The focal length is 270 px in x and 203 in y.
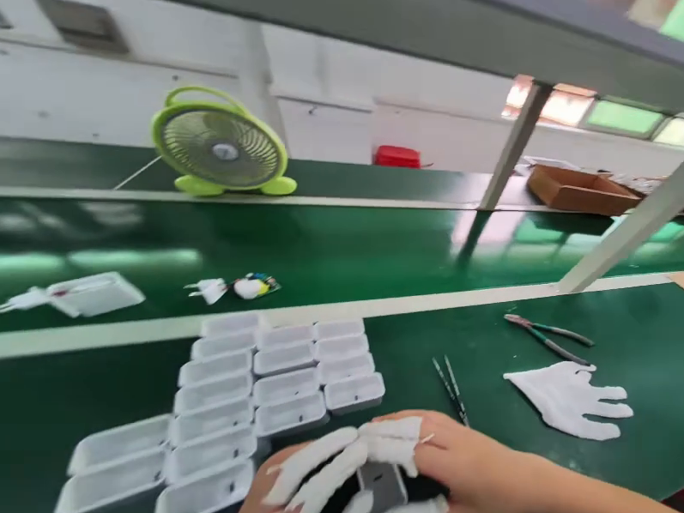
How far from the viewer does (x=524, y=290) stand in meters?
0.463

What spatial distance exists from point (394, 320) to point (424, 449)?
0.220 meters

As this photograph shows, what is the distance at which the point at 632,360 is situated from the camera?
0.952 ft

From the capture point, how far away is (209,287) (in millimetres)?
482

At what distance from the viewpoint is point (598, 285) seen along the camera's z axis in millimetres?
433

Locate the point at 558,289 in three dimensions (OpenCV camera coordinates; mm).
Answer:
(433, 88, 440)

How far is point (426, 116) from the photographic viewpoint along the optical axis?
1654 mm

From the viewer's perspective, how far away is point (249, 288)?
1.584 ft

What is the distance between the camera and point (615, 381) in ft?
0.868

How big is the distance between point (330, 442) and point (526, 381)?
0.873 ft

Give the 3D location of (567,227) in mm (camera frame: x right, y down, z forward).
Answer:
(837, -162, 820)

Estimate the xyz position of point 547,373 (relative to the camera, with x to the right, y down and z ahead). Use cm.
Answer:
(27.6, 22.1, 29.4)

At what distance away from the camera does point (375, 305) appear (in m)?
0.405

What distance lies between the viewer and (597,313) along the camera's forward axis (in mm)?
378
